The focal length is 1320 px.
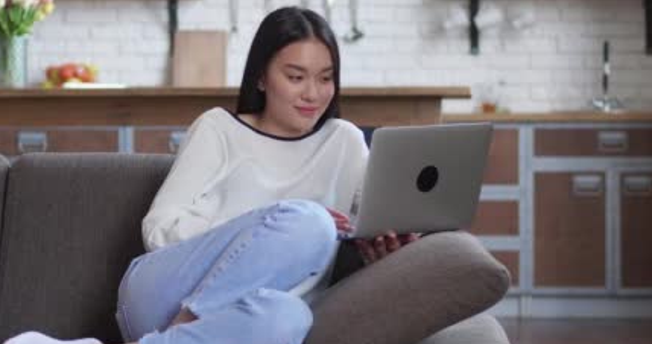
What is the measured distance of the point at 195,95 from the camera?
4.85m

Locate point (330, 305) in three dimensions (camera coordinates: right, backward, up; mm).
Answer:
(8, -2296, -231)

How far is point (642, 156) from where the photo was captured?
19.0 ft

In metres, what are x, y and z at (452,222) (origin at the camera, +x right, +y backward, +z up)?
(0.24, -2.48, -0.10)

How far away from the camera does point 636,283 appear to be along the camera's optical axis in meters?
5.80

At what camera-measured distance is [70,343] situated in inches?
91.8

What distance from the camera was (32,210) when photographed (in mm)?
2761

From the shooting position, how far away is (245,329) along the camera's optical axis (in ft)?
7.19

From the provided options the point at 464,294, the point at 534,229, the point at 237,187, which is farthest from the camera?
the point at 534,229

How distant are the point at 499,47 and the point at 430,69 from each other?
351 millimetres

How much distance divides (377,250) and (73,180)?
705 millimetres

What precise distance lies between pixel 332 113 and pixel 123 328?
655 mm

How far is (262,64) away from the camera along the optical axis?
2.74m

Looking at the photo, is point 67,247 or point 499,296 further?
point 67,247

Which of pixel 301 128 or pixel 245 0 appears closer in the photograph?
pixel 301 128

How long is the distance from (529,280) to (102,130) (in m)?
1.97

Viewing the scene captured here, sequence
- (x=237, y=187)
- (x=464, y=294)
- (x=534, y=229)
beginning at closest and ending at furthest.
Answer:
(x=464, y=294) < (x=237, y=187) < (x=534, y=229)

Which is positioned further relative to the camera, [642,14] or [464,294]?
[642,14]

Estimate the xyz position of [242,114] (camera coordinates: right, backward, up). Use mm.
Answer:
(-177, -2792, 120)

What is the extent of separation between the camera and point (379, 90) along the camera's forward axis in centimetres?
470

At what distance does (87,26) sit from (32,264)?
403 cm

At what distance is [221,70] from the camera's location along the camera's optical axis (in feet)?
21.3

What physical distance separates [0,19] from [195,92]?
3.47ft
